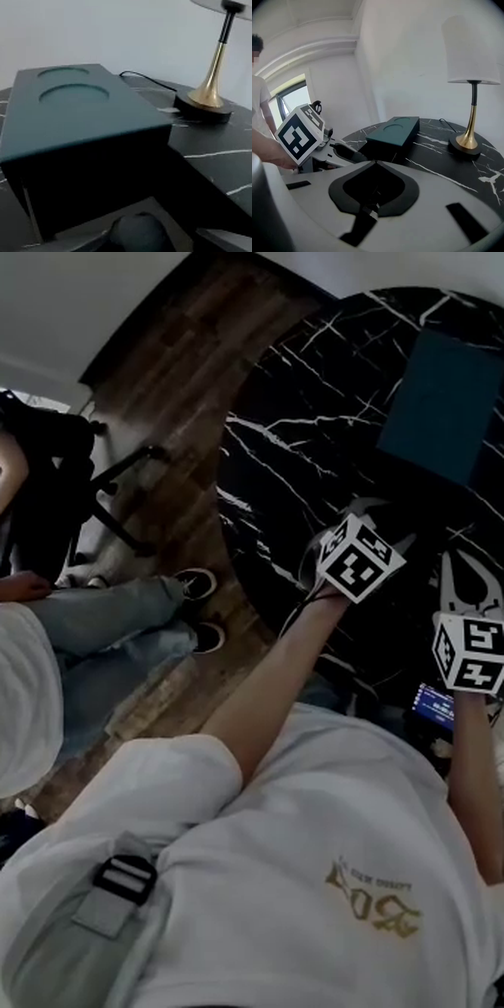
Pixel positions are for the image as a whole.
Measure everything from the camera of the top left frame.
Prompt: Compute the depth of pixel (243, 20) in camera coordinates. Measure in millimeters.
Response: About 429 millimeters.

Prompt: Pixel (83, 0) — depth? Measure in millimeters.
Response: About 421 millimeters.

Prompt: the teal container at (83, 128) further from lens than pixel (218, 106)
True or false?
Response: False.

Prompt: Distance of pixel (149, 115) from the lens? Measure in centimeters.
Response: About 18.0 centimeters.

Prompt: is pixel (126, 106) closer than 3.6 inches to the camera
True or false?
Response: False.

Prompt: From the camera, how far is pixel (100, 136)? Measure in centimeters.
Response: About 14.5 centimeters.

